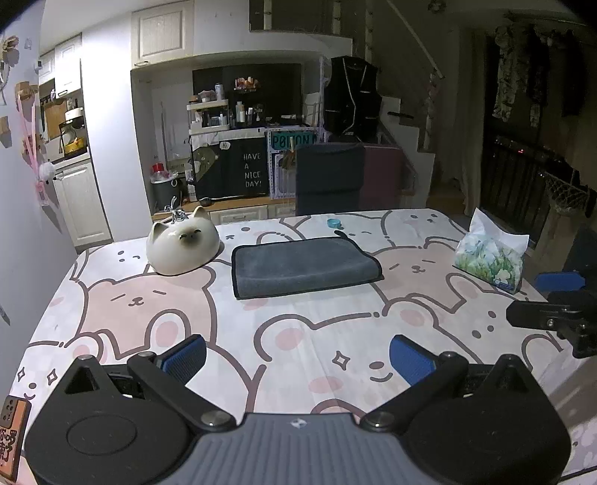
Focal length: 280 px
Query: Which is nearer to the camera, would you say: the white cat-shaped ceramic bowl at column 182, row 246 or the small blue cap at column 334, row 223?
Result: the white cat-shaped ceramic bowl
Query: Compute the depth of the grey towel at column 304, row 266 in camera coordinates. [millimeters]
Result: approximately 594mm
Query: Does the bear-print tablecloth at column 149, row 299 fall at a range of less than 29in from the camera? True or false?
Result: true
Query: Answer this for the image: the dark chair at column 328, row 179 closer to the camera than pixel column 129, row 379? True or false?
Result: false
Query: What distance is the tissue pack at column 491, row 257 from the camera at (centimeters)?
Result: approximately 53.2cm
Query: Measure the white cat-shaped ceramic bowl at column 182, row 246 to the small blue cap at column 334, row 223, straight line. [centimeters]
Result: approximately 42.2cm
